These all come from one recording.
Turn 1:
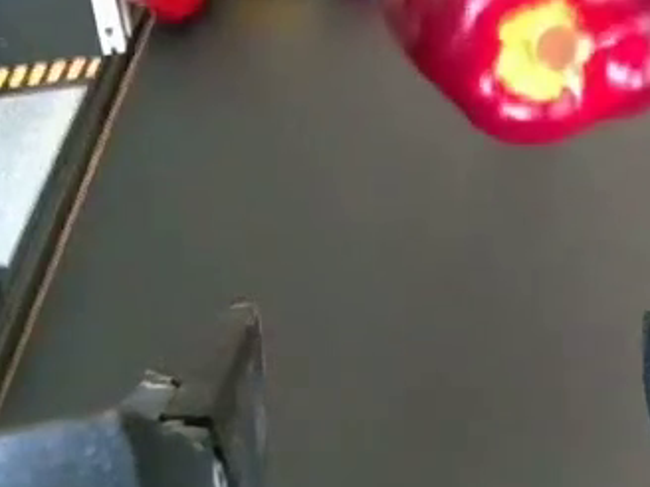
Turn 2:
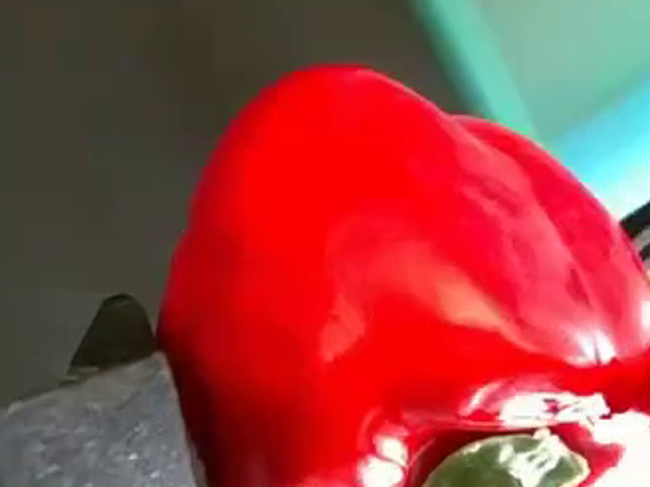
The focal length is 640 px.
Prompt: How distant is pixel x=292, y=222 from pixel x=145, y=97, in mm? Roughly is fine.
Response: About 170 mm.

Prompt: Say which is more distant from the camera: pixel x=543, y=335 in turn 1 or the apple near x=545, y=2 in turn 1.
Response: Pixel x=543, y=335 in turn 1.

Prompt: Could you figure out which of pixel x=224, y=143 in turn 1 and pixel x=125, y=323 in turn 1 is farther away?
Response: Pixel x=224, y=143 in turn 1.

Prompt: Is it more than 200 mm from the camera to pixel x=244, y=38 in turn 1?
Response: Yep.

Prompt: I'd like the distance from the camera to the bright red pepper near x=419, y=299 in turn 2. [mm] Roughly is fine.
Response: About 76 mm.

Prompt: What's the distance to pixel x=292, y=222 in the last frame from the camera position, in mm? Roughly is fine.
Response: About 82 mm.

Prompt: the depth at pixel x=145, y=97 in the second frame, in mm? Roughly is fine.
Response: About 235 mm.

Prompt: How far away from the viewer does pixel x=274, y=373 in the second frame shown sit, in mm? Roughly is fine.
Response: About 78 mm.

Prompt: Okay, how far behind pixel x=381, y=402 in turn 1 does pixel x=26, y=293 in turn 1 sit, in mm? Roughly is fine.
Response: About 107 mm.

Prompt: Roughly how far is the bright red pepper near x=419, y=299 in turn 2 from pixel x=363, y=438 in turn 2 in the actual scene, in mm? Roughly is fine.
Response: About 17 mm.

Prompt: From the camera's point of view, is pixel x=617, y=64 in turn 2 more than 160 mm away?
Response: Yep.

